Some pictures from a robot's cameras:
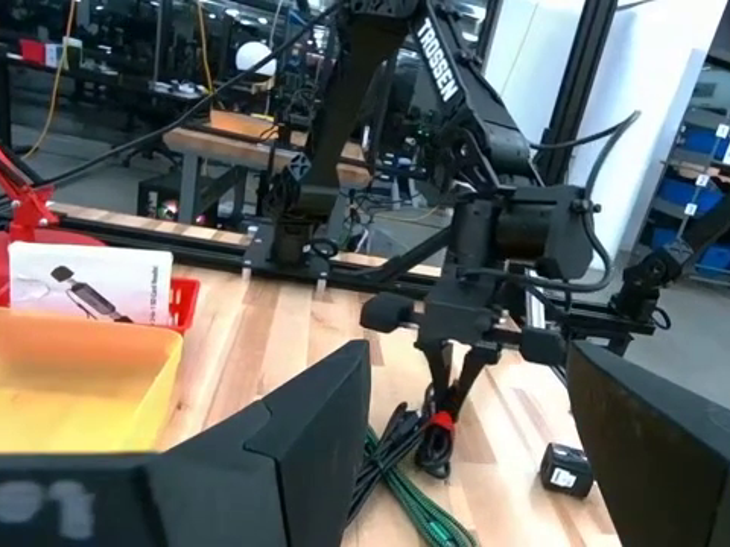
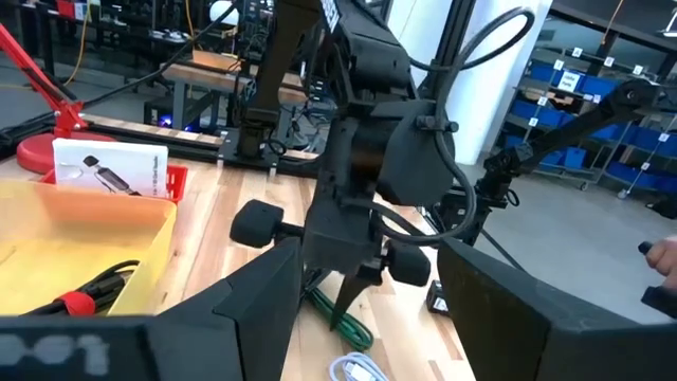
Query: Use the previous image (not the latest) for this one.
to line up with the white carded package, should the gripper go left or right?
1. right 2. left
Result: 2.
